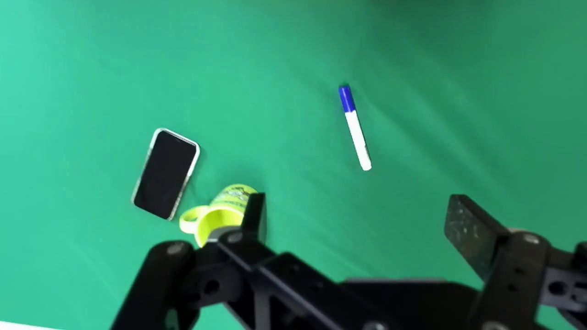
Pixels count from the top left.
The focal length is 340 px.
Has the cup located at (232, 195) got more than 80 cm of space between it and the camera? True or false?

false

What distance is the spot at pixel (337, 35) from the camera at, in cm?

Maybe 47.1 cm.

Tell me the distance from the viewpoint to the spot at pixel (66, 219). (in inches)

Roughly 23.3 in.

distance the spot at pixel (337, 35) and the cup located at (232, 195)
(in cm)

Close to 27.4 cm.

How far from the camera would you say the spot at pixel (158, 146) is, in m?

The depth is 0.537 m.

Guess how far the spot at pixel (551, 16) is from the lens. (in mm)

Somewhere near 444 mm.

